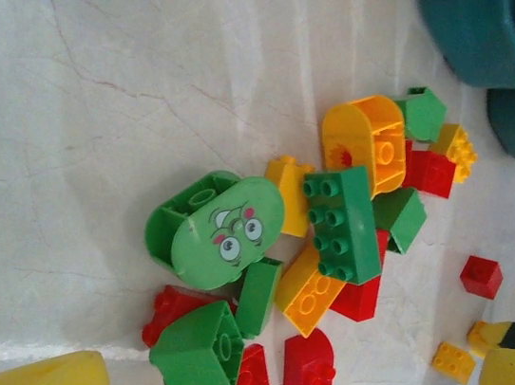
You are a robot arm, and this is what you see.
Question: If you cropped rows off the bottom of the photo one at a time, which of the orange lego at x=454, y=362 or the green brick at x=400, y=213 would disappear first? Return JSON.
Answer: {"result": "the orange lego"}

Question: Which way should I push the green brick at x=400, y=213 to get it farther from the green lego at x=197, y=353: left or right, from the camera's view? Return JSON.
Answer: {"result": "right"}

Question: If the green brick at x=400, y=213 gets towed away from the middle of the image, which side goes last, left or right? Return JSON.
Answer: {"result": "left"}

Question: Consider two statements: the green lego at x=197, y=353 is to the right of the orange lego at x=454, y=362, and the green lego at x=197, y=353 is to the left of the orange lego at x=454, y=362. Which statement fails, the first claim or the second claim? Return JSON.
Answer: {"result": "the first claim"}

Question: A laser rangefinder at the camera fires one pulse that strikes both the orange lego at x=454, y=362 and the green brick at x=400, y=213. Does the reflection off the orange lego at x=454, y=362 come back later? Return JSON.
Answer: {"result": "yes"}

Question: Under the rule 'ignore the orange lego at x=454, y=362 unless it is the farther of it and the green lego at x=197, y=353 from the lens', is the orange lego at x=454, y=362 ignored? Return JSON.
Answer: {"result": "no"}

